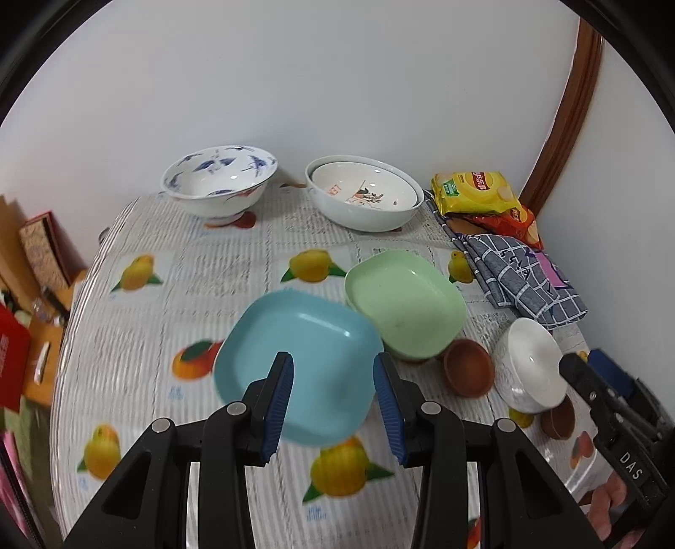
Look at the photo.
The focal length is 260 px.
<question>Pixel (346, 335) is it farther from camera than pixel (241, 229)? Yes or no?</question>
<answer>no</answer>
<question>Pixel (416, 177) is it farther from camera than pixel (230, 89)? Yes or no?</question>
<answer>yes</answer>
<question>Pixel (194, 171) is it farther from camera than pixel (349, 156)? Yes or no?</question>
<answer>no</answer>
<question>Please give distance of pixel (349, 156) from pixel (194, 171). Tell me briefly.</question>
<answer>The Euclidean distance from pixel (349, 156) to pixel (194, 171) measures 11.2 inches.</answer>
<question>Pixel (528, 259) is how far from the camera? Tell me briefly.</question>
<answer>Looking through the camera, pixel (528, 259) is about 15.2 inches away.</answer>
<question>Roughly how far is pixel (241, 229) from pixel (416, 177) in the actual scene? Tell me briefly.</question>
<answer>The distance from pixel (241, 229) to pixel (416, 177) is 15.1 inches.</answer>
